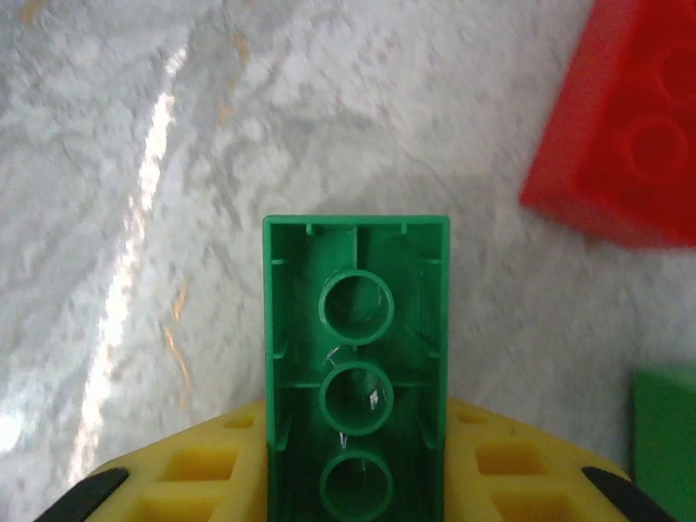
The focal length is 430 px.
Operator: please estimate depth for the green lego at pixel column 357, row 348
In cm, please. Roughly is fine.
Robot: 8
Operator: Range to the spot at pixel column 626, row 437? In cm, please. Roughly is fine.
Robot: 11
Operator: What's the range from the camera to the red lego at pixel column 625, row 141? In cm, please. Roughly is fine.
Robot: 8
